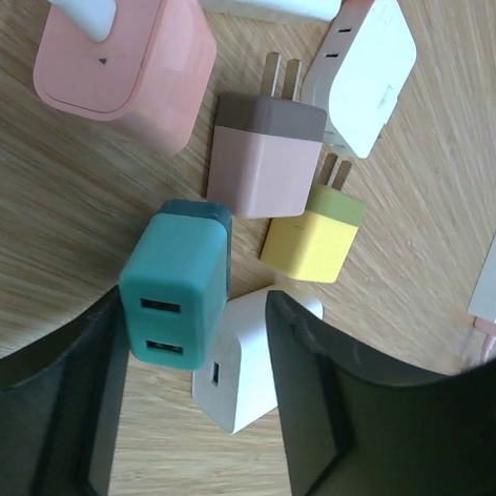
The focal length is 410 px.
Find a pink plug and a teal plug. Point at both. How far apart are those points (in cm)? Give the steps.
Pink plug: at (126, 59), depth ~ 9.2 cm
Teal plug: at (172, 281), depth ~ 10.7 cm
Gap across the image ~ 5.2 cm
Depth gap = 10.7 - 9.2 = 1.5 cm
Straight-line distance = sqrt(gap across the image**2 + depth gap**2) = sqrt(5.2**2 + 1.5**2) = 5.4 cm
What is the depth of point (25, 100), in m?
0.116
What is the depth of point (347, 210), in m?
0.194
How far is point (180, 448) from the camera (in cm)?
21.2
